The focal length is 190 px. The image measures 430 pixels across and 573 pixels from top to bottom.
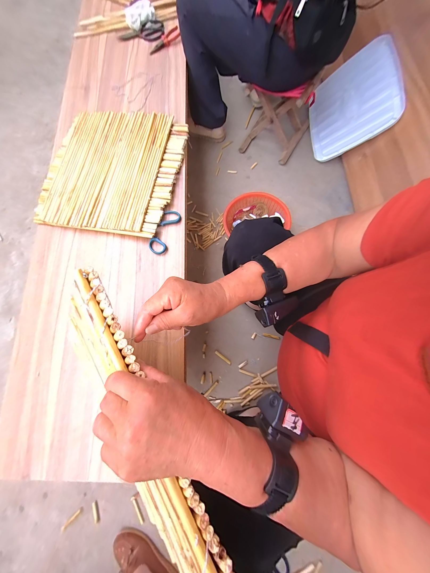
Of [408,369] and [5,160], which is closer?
[408,369]

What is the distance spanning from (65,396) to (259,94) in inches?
49.21

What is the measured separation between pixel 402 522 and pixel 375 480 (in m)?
0.036

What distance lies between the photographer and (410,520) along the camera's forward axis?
6.24 inches

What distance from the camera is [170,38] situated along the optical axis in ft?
2.569

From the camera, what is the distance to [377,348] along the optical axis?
0.697ft

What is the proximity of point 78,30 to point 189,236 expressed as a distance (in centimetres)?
102.5

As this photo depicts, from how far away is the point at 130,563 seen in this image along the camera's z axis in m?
0.586

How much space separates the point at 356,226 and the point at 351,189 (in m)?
0.791

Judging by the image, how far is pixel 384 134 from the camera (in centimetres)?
74.1

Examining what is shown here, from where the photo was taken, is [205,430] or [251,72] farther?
[251,72]

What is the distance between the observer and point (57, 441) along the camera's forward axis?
1.571 ft

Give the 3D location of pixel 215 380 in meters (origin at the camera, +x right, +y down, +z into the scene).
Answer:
(0.001, 0.366, 0.730)

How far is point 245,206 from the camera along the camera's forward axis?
0.828 metres

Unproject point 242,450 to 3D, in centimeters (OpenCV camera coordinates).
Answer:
(2.7, 15.8, 18.1)

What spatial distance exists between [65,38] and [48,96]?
64.1cm

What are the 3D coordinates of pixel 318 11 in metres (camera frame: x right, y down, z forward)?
(0.285, -0.754, 0.515)

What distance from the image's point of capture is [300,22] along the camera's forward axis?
0.562 meters

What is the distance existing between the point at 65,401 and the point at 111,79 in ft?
3.809

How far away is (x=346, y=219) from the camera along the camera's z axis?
0.935 ft

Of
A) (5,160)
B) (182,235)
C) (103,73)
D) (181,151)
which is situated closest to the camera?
(182,235)

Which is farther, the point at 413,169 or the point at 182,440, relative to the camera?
the point at 413,169

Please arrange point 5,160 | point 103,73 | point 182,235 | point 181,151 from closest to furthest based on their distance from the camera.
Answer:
1. point 182,235
2. point 181,151
3. point 103,73
4. point 5,160
